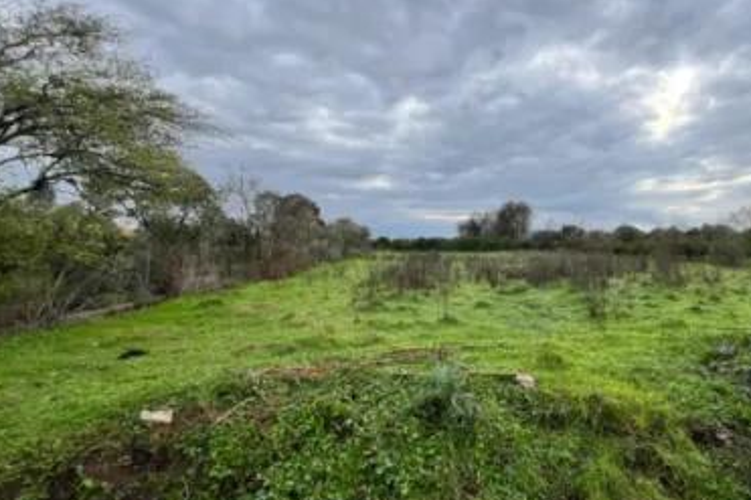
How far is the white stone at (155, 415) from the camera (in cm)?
294.7
